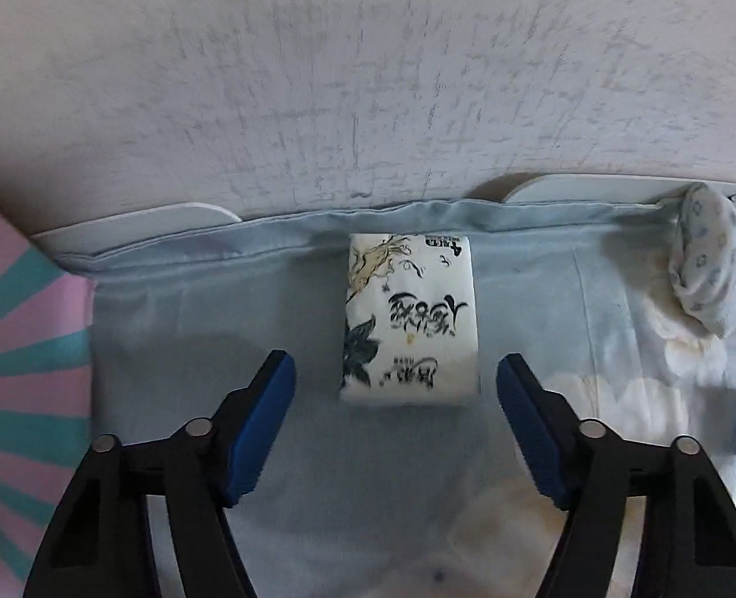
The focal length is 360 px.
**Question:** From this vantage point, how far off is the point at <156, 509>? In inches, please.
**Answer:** 4.1 inches

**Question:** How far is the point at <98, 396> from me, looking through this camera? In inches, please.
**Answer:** 4.6 inches

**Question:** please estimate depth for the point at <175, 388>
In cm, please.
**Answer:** 12.1 centimeters

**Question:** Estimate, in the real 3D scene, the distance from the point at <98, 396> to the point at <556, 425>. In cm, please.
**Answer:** 16.6 centimeters

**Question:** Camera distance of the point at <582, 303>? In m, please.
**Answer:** 0.138 meters

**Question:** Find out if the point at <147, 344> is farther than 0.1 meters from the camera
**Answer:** yes

